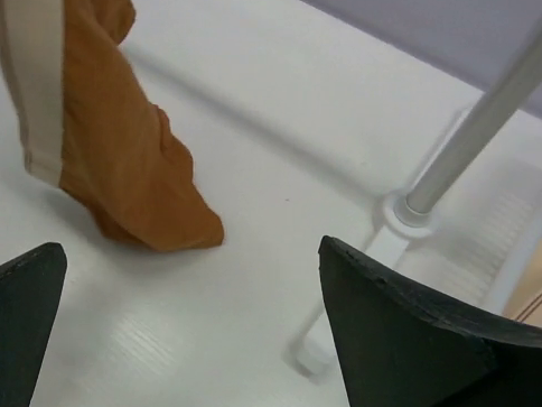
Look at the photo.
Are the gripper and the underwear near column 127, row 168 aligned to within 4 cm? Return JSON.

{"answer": false}

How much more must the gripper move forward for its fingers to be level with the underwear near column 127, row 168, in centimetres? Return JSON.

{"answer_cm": 12.7}

